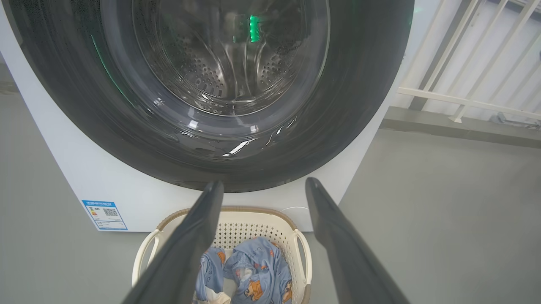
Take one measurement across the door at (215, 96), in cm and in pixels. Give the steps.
True size ≈ 44.8 cm
Edges: (50, 96), (386, 96)
Apparent size = 386 - 50 = 336 px
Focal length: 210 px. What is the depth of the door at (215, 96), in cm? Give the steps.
Depth = focal length * true size / apparent size = 210 * 44.8 / 336 = 28.0 cm
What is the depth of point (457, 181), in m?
0.870
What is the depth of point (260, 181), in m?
0.369
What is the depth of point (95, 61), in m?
0.257
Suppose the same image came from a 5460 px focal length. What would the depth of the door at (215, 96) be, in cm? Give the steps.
Depth = focal length * true size / apparent size = 5460 * 44.8 / 336 = 728.0 cm
